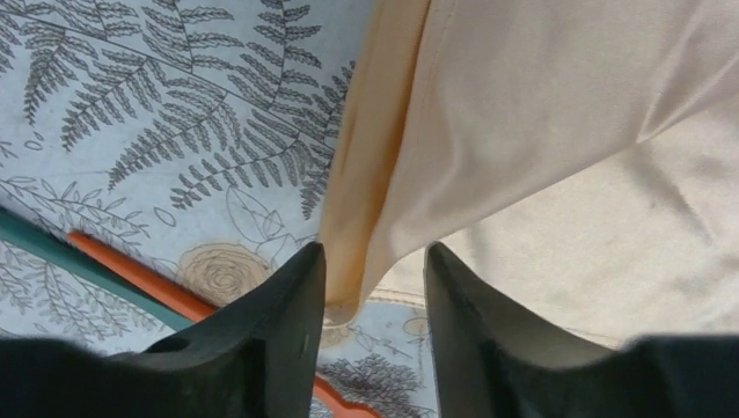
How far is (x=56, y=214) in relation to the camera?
0.177 m

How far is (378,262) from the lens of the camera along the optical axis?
17.9 cm

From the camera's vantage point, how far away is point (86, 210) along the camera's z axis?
0.578 ft

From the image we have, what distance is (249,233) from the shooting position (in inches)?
7.21

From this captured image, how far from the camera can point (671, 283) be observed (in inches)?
7.87

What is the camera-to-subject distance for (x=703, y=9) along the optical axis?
0.450 ft

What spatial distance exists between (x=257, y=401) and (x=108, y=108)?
12.6cm

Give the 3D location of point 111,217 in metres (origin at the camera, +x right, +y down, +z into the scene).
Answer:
(-0.091, 0.003, 0.178)

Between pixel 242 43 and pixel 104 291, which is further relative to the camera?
pixel 104 291

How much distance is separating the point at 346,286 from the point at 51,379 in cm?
15.0

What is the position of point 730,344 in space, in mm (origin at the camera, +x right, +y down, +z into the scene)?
(24, 9, 33)

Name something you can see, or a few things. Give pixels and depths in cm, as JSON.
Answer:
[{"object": "folded napkin", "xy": [635, 80], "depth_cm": 14.6}, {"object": "desk", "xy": [55, 45], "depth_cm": 14.3}]

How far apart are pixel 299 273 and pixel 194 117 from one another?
0.072m

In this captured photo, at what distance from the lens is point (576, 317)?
0.690ft

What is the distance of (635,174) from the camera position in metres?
0.171

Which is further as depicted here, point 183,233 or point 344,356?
point 344,356

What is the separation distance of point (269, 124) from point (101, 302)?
0.108 metres

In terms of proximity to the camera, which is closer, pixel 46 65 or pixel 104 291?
pixel 46 65
